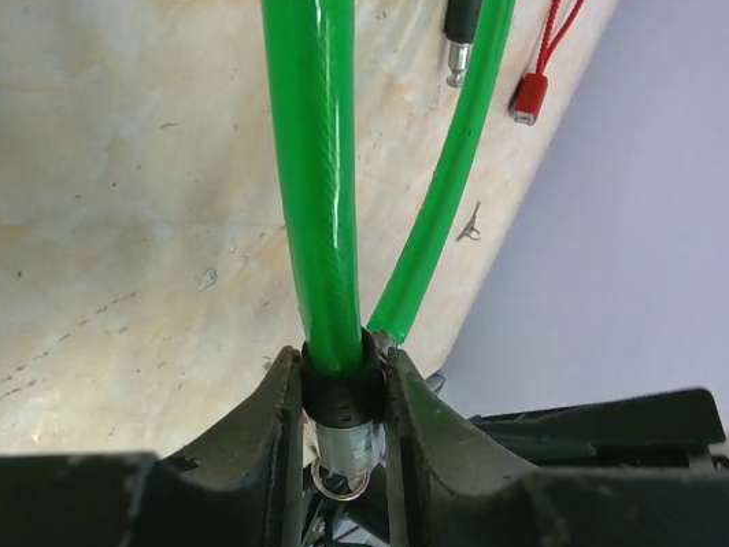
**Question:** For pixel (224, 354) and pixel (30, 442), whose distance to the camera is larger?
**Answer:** pixel (224, 354)

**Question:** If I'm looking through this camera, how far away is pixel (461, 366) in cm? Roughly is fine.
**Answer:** 80

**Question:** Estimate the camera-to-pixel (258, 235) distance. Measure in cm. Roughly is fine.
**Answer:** 20

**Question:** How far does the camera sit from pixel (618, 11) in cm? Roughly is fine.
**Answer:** 71

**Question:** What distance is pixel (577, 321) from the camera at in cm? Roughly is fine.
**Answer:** 73

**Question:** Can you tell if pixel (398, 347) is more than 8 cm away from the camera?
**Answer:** yes

